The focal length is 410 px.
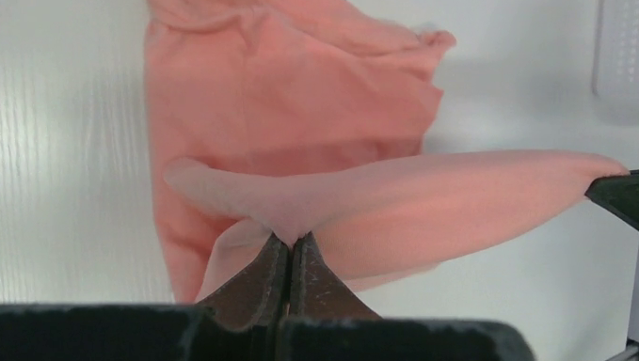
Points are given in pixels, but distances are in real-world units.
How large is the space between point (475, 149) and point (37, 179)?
0.377m

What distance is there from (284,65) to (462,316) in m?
0.328

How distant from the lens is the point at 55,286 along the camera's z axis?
9.59 inches

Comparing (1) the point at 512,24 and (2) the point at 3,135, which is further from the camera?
(1) the point at 512,24

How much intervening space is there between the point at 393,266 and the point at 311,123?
0.541ft

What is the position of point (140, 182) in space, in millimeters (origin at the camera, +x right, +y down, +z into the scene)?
(-117, 2, 262)

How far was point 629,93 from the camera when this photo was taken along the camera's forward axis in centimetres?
48.2

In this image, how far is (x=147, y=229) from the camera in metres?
0.267

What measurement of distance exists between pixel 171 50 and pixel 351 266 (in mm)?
188

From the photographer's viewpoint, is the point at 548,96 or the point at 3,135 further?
the point at 548,96

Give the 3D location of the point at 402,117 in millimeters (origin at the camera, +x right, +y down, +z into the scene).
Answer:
(71, -55, 353)

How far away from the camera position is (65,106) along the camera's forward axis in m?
0.237

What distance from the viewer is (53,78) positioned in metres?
0.233

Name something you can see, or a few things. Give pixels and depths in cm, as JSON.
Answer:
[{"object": "shirt", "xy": [282, 84], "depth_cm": 29.8}]

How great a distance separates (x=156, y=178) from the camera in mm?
265

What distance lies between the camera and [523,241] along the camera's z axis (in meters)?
0.481

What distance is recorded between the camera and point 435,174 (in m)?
0.187

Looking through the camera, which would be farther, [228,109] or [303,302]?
[228,109]
